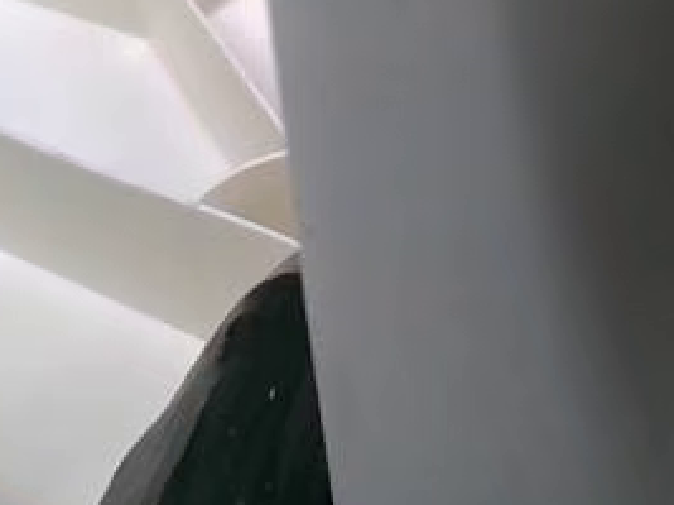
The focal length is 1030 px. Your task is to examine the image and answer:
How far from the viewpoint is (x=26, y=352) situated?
0.159 metres

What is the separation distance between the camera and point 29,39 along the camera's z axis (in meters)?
0.220

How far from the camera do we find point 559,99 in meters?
0.048

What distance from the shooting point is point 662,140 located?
0.152 ft

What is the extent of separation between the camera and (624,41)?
44 mm

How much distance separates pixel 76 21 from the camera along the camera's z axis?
225mm

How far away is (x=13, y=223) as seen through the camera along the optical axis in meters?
0.167

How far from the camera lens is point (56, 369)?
0.157 m

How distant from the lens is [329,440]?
0.062 metres
